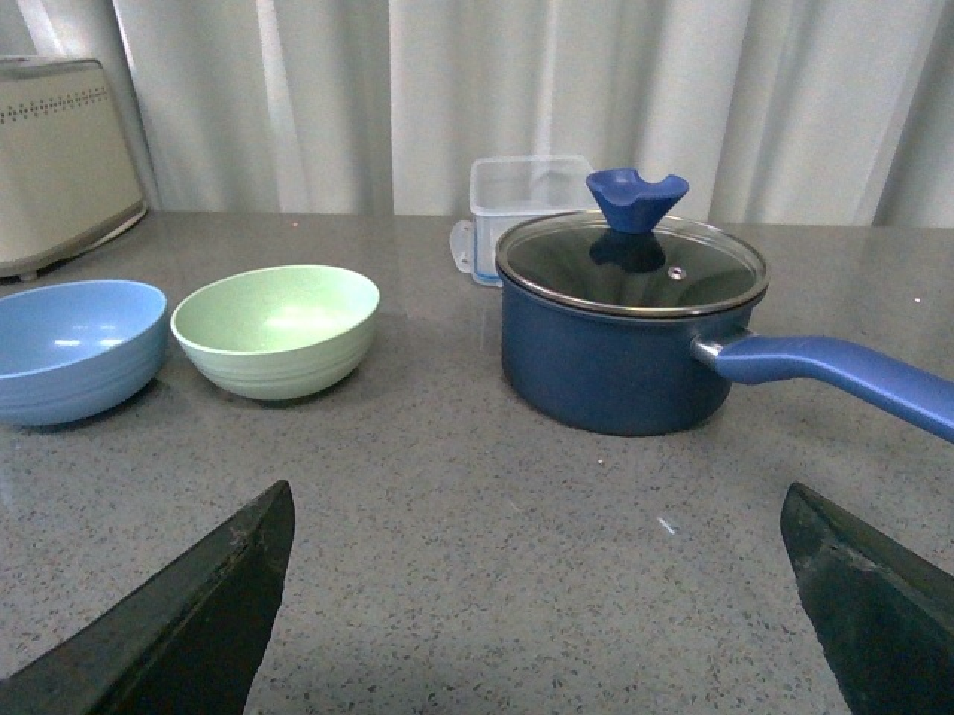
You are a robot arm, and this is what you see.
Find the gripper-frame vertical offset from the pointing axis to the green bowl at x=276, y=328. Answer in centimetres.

down by 13.4

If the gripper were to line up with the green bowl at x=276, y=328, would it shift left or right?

left

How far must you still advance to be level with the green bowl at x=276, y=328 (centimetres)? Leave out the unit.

33.1

